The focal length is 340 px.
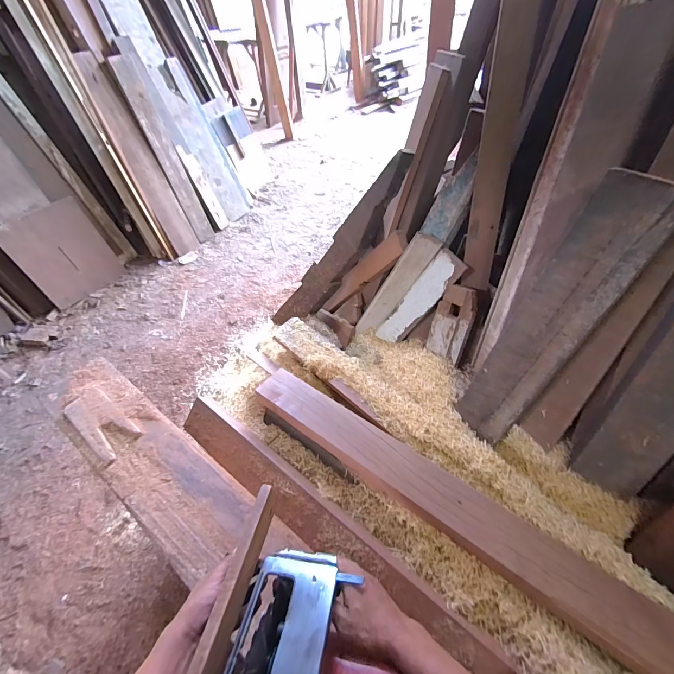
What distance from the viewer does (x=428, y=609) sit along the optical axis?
0.76 meters

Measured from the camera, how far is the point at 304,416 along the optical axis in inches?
40.75

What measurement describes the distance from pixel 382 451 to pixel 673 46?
1.01 m

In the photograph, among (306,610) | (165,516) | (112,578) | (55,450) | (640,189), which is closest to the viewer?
(306,610)

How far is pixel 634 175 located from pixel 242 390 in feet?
4.48

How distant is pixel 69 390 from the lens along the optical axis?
1.03 metres

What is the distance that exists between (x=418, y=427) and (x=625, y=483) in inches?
20.81

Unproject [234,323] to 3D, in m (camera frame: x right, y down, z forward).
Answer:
(-0.634, -0.085, 2.083)

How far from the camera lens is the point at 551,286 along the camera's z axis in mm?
758

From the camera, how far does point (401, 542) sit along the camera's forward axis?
866 millimetres

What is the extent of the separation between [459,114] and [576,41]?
0.30 meters

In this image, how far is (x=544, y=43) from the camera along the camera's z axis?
90.1cm

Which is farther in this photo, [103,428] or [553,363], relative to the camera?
[103,428]

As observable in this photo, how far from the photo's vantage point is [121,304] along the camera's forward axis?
225.4 cm

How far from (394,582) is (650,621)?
0.49 m

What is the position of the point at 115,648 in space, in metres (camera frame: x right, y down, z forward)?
(-0.738, 1.041, 1.127)

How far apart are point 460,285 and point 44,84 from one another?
2.52 meters

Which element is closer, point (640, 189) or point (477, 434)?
point (640, 189)

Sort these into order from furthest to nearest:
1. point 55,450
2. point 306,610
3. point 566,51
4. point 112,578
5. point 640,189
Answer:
1. point 55,450
2. point 112,578
3. point 566,51
4. point 640,189
5. point 306,610

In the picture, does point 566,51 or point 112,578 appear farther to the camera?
point 112,578

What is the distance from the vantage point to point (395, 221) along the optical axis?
1293 millimetres

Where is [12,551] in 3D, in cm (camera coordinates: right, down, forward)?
(-129.0, 85.4, 134.4)

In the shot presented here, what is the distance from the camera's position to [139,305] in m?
2.22
